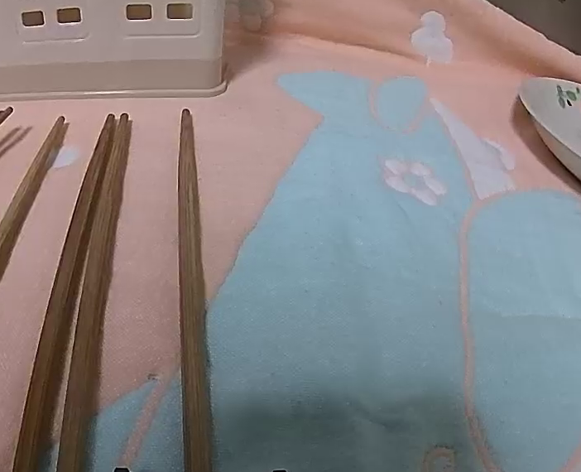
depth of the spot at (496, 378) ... 16.1 centimeters.
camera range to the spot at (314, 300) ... 17.5 centimeters.
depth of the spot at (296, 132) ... 27.3 centimeters.
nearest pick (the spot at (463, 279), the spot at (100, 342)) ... The spot at (100, 342).
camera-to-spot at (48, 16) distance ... 25.0 centimeters.
